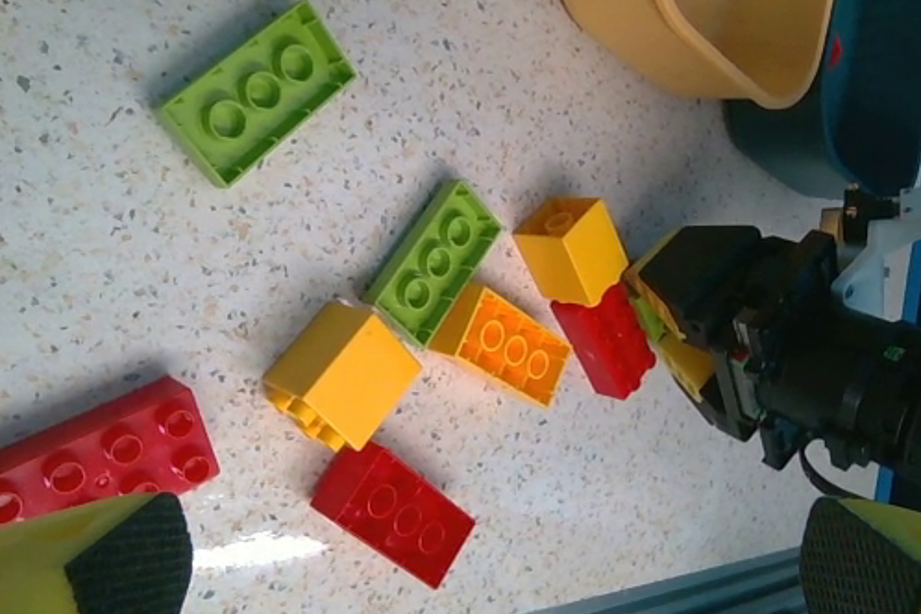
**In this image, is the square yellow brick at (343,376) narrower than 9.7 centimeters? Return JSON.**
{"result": true}

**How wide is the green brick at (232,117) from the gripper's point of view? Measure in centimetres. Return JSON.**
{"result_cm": 3.0}

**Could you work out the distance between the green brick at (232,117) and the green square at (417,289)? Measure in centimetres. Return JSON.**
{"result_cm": 9.8}

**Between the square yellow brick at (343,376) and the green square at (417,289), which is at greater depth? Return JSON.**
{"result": "green square"}

